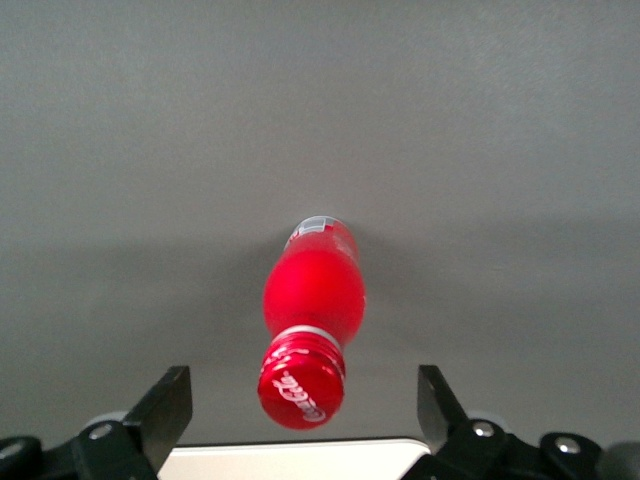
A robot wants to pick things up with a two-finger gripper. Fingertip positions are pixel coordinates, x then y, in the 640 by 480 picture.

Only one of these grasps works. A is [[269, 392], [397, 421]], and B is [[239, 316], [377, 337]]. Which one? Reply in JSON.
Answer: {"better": "B", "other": "slips"}

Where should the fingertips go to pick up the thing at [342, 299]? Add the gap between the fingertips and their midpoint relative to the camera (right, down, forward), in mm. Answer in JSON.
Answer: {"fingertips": [[241, 323], [373, 331]], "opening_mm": 49, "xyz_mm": [-6, 32, 143]}

